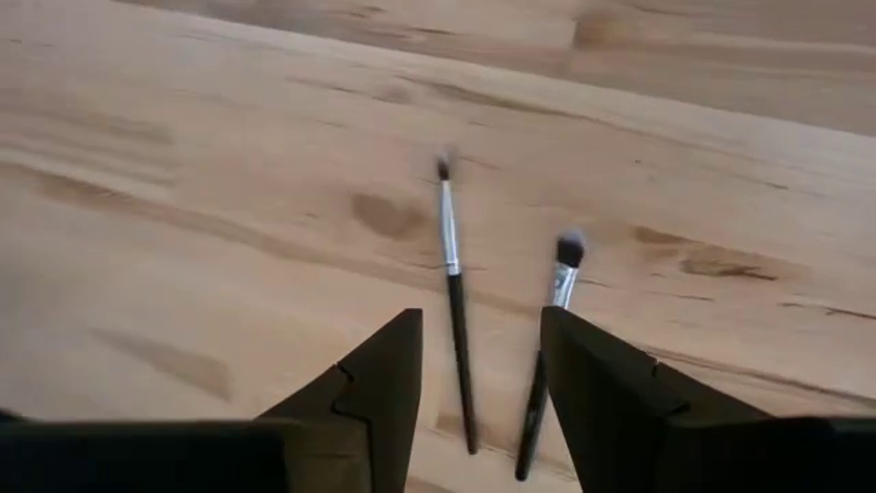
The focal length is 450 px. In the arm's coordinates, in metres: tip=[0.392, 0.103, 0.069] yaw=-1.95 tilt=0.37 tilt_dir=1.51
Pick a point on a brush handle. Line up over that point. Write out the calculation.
Brush handle: at (455, 280)
Spot straight below the gripper: (542, 213)
Gap right in the picture ≈ -0.034 m
Gap up in the picture ≈ -0.034 m
Picture right, in the arm's axes = (cos(yaw), sin(yaw)) = (cos(-1.95), sin(-1.95)) = (-0.370, -0.929)
Picture up, in the arm's axes = (-sin(yaw), cos(yaw)) = (0.929, -0.370)
Move = gap right · picture right + gap up · picture up = -0.034 · (-0.370, -0.929) + (-0.034) · (0.929, -0.370) = (-0.019, 0.044) m
Goal = tip + move = (0.392, 0.103) + (-0.019, 0.044) = (0.373, 0.147) m
Distance to move = √((-0.019)² + 0.044²) = 0.048 m
Already lined up (within 0.02 m)? 0.048 ≥ 0.02, so no
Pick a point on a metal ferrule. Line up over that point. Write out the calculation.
Metal ferrule: at (448, 226)
Spot straight below the gripper: (542, 213)
Gap right in the picture ≈ -0.038 m
Gap up in the picture ≈ -0.011 m
Picture right, in the arm's axes = (cos(yaw), sin(yaw)) = (cos(-1.95), sin(-1.95)) = (-0.370, -0.929)
Picture up, in the arm's axes = (-sin(yaw), cos(yaw)) = (0.929, -0.370)
Move = gap right · picture right + gap up · picture up = -0.038 · (-0.370, -0.929) + (-0.011) · (0.929, -0.370) = (0.004, 0.039) m
Goal = tip + move = (0.392, 0.103) + (0.004, 0.039) = (0.396, 0.142) m
Distance to move = √(0.004² + 0.039²) = 0.039 m
Already lined up (within 0.02 m)? 0.039 ≥ 0.02, so no
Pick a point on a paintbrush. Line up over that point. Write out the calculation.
Paintbrush: at (570, 241)
Spot straight below the gripper: (542, 213)
Gap right in the picture ≈ 0.012 m
Gap up in the picture ≈ -0.010 m
Picture right, in the arm's axes = (cos(yaw), sin(yaw)) = (cos(-1.95), sin(-1.95)) = (-0.370, -0.929)
Picture up, in the arm's axes = (-sin(yaw), cos(yaw)) = (0.929, -0.370)
Move = gap right · picture right + gap up · picture up = 0.012 · (-0.370, -0.929) + (-0.010) · (0.929, -0.370) = (-0.014, -0.007) m
Goal = tip + move = (0.392, 0.103) + (-0.014, -0.007) = (0.378, 0.096) m
Distance to move = √((-0.014)² + (-0.007)²) = 0.016 m
Already lined up (within 0.02 m)? 0.016 < 0.02, so yes
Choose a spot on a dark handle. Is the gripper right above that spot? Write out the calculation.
Dark handle: at (537, 403)
Spot straight below the gripper: (542, 213)
Gap right in the picture ≈ 0.008 m
Gap up in the picture ≈ -0.093 m
Picture right, in the arm's axes = (cos(yaw), sin(yaw)) = (cos(-1.95), sin(-1.95)) = (-0.370, -0.929)
Picture up, in the arm's axes = (-sin(yaw), cos(yaw)) = (0.929, -0.370)
Move = gap right · picture right + gap up · picture up = 0.008 · (-0.370, -0.929) + (-0.093) · (0.929, -0.370) = (-0.089, 0.027) m
Goal = tip + move = (0.392, 0.103) + (-0.089, 0.027) = (0.303, 0.130) m
Distance to move = √((-0.089)² + 0.027²) = 0.093 m
Lined up (within 0.02 m)? 0.093 ≥ 0.02, so no
